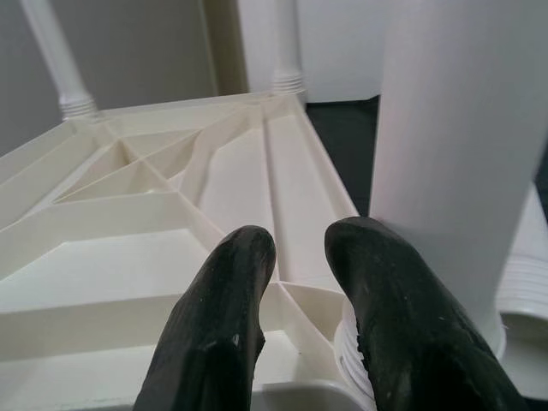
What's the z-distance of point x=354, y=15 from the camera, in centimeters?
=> roughly 43.2cm
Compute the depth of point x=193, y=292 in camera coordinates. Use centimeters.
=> roughly 6.8cm
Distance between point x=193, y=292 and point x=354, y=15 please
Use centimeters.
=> roughly 45.7cm
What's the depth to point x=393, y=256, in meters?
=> roughly 0.072m
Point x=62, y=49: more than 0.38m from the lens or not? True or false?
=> true
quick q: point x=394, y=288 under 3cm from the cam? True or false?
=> false
